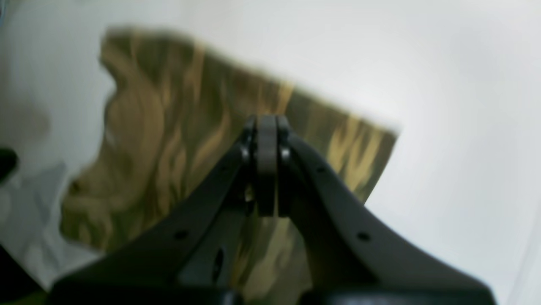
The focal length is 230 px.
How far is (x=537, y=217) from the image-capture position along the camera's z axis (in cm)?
15.2

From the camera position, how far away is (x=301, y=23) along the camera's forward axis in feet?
0.671

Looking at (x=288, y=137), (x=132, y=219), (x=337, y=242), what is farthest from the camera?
(x=132, y=219)

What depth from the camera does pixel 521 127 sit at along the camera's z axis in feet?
0.521

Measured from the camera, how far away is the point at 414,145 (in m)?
0.174

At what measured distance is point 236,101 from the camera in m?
0.210

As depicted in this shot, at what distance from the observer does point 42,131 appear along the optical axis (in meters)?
0.271

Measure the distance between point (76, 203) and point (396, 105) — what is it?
0.332 m

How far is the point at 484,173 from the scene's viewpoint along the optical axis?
0.531 feet

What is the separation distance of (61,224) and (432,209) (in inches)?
14.37

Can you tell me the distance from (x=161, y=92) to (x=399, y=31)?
222 millimetres

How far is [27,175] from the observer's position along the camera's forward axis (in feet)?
0.897

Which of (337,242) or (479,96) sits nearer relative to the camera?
(337,242)

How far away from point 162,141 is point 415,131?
0.715 feet

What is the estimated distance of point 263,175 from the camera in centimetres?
9.1

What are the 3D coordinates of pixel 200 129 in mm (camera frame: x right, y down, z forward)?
(-63, -21, 208)

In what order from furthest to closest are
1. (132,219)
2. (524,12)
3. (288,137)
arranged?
1. (132,219)
2. (524,12)
3. (288,137)

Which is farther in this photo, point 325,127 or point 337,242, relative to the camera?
point 325,127

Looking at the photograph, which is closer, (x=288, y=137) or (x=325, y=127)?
(x=288, y=137)

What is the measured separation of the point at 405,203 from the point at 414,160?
33 mm

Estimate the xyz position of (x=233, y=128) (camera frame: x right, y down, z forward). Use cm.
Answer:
(-3.2, -2.1, 20.1)

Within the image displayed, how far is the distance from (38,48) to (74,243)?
0.242 metres

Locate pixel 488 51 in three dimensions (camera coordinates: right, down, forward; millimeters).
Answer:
(160, -75, 168)
